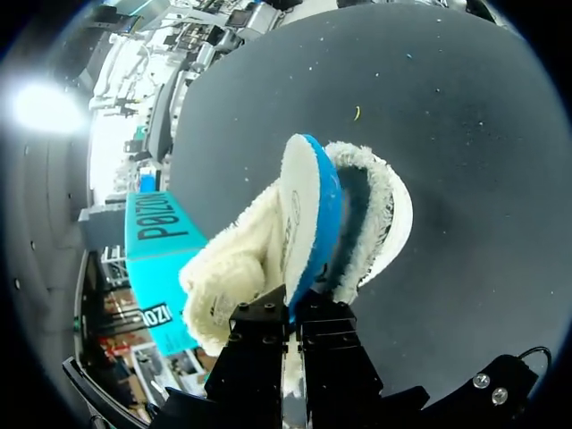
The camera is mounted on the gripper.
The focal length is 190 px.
camera range to the shoe at (375, 215): 8 cm
farthest of the spot at pixel (323, 105) and the spot at pixel (238, 188): the spot at pixel (238, 188)
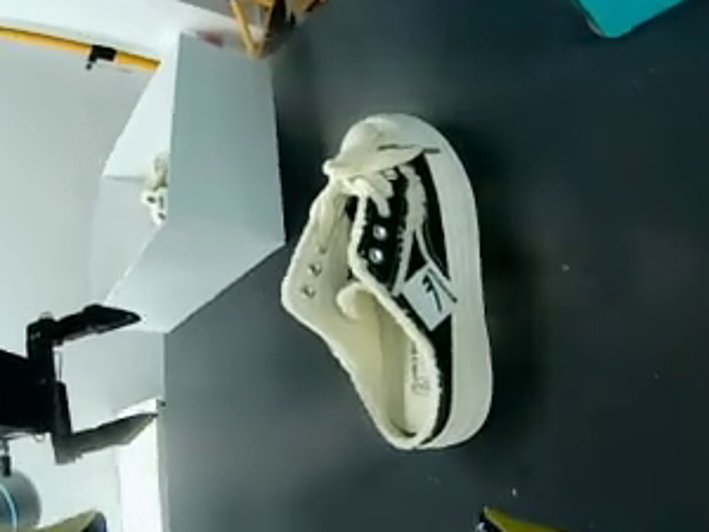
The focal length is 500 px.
camera range to the spot at pixel (79, 497): 132 cm
farthest of the shoe at (398, 277) and the spot at pixel (36, 36): the spot at pixel (36, 36)
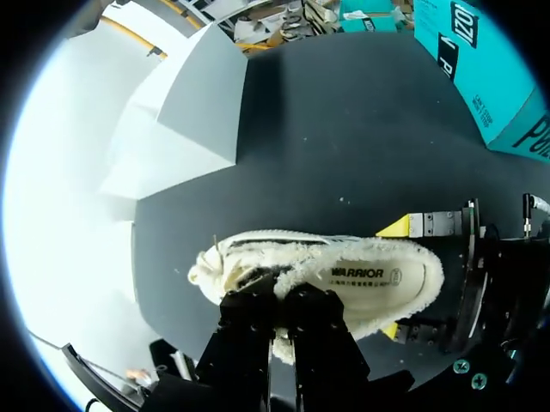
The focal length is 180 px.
camera range to the shoe at (361, 275): 15 cm
farthest of the spot at pixel (338, 194) and the spot at pixel (186, 177): the spot at pixel (186, 177)
